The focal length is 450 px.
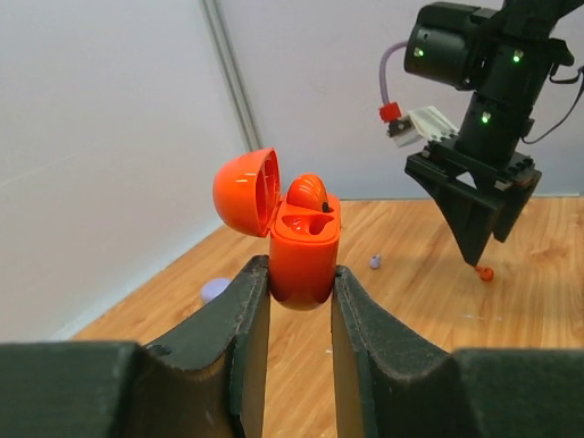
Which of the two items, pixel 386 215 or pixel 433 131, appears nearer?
pixel 433 131

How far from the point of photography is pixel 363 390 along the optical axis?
2.65 inches

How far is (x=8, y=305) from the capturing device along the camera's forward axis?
625 mm

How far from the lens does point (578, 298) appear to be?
0.443 m

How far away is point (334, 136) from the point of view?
91.0cm

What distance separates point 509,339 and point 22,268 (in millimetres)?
634

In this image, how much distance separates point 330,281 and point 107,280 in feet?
2.287

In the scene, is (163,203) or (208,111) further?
(208,111)

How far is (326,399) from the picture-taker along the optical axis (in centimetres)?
41.9

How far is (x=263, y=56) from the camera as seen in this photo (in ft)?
2.996

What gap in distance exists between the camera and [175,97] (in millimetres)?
854

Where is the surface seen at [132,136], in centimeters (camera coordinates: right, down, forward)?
(-27.8, -14.4, 77.8)

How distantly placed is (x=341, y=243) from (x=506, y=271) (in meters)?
0.253

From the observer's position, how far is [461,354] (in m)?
0.036

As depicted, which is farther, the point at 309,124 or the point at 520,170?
the point at 309,124

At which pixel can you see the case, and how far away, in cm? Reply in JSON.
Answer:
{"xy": [306, 257], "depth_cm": 12.2}

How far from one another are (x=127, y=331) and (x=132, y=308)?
0.068 m

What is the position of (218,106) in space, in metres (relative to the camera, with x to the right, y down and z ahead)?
(-0.156, -0.240, 0.945)
